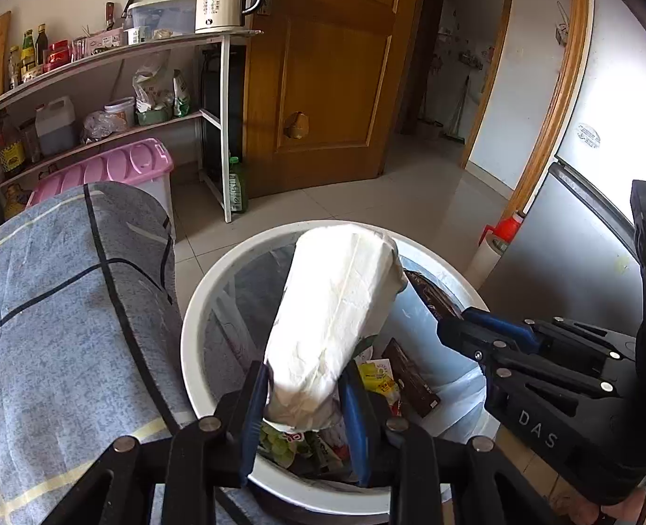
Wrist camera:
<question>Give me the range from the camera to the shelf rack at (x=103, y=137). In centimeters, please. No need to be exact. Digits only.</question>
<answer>76</answer>
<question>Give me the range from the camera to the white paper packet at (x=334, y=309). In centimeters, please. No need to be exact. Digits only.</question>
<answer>10</answer>
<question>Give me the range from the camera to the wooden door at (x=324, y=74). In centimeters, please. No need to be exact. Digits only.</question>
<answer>101</answer>
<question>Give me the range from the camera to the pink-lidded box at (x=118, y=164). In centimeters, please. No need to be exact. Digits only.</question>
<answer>74</answer>
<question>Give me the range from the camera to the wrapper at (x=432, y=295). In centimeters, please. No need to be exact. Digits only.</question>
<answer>18</answer>
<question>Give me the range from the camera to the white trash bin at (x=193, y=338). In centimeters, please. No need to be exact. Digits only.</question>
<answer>16</answer>
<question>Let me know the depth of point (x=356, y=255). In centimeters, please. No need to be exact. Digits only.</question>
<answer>11</answer>
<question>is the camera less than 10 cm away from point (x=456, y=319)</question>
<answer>nope</answer>
